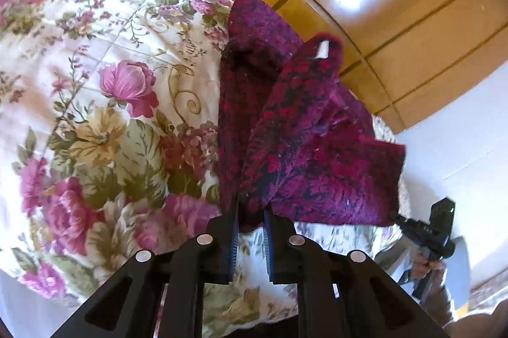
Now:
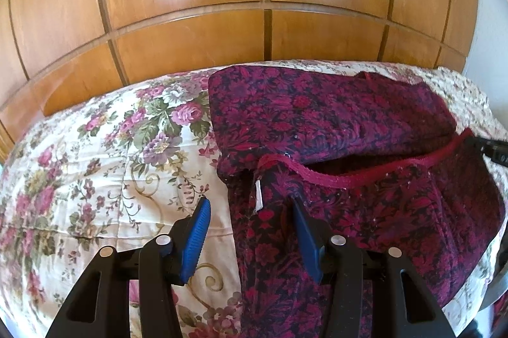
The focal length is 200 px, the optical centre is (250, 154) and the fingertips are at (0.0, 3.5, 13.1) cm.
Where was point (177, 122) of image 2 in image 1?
[194, 7]
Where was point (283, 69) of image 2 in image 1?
[289, 25]
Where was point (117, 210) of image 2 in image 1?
[122, 27]
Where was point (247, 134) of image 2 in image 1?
[262, 36]
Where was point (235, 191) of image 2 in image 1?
[229, 64]
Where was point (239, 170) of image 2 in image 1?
[249, 48]
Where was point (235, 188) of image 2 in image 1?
[229, 62]
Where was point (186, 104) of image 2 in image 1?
[204, 2]
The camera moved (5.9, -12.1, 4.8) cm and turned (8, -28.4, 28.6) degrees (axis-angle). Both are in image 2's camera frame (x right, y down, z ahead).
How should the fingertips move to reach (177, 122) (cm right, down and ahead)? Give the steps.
Match in image 1: (194, 7)
Lens distortion: too large to triangulate
Depth by eye ≈ 28.5 cm
Right of the camera ≈ -11.1 cm
Down from the camera ≈ -4.8 cm
Offset = (right, down, depth) - fingertips = (-11.1, -4.8, 28.5) - (0.0, 3.5, 13.1) = (-11.1, -8.3, 15.4) cm
Between the fingers? no
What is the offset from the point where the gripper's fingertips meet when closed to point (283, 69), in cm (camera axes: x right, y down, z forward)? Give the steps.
Match in image 1: (289, 25)
Lens distortion: too large to triangulate
Depth by eye ≈ 25.1 cm
Right of the camera ≈ 4.4 cm
Down from the camera ≈ -11.5 cm
Offset = (right, down, depth) - fingertips = (4.4, -11.5, 25.1) - (0.0, 3.5, 13.1) = (4.4, -15.0, 12.0) cm
Between the fingers? no
